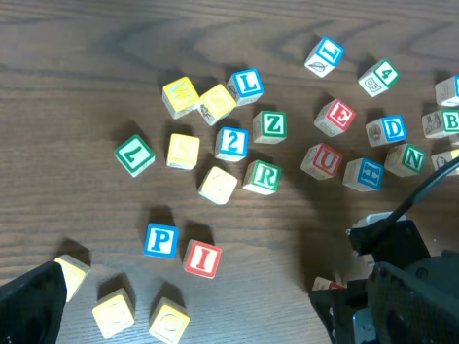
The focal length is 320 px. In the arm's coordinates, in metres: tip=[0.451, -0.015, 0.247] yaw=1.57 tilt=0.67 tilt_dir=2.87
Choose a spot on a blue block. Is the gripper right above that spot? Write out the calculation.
Blue block: pixel (162, 233)
Going straight down, the gripper lands at: (164, 245)
Gap right in the image ≈ -0.002 m
Gap up in the image ≈ 0.012 m
Image right, in the arm's axes = (cos(yaw), sin(yaw)) = (cos(1.57), sin(1.57)) = (0.001, 1.000)
Image up, in the arm's axes = (-sin(yaw), cos(yaw)) = (-1.000, 0.001)
Move = gap right × image right + gap up × image up = -0.002 × (0.001, 1.000) + 0.012 × (-1.000, 0.001) = (-0.012, -0.002) m
New position = tip + move = (0.451, -0.015) + (-0.012, -0.002) = (0.439, -0.017) m
Length of the move = √((-0.012)² + (-0.002)²) = 0.012 m
Lined up (within 0.02 m)? 0.012 < 0.02, so yes
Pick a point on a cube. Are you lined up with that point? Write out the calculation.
Cube: pixel (335, 117)
Going straight down, the gripper lands at: (164, 245)
Gap right in the image ≈ 0.192 m
Gap up in the image ≈ 0.146 m
Image right, in the arm's axes = (cos(yaw), sin(yaw)) = (cos(1.57), sin(1.57)) = (0.001, 1.000)
Image up, in the arm's axes = (-sin(yaw), cos(yaw)) = (-1.000, 0.001)
Move = gap right × image right + gap up × image up = 0.192 × (0.001, 1.000) + 0.146 × (-1.000, 0.001) = (-0.146, 0.192) m
New position = tip + move = (0.451, -0.015) + (-0.146, 0.192) = (0.305, 0.177) m
Length of the move = √((-0.146)² + 0.192²) = 0.241 m
Lined up (within 0.02 m)? 0.241 ≥ 0.02, so no
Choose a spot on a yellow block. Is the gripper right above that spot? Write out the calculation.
Yellow block: pixel (112, 313)
Going straight down, the gripper lands at: (164, 245)
Gap right in the image ≈ -0.046 m
Gap up in the image ≈ -0.061 m
Image right, in the arm's axes = (cos(yaw), sin(yaw)) = (cos(1.57), sin(1.57)) = (0.001, 1.000)
Image up, in the arm's axes = (-sin(yaw), cos(yaw)) = (-1.000, 0.001)
Move = gap right × image right + gap up × image up = -0.046 × (0.001, 1.000) + (-0.061) × (-1.000, 0.001) = (0.061, -0.046) m
New position = tip + move = (0.451, -0.015) + (0.061, -0.046) = (0.512, -0.061) m
Length of the move = √(0.061² + (-0.046)²) = 0.076 m
Lined up (within 0.02 m)? 0.076 ≥ 0.02, so no
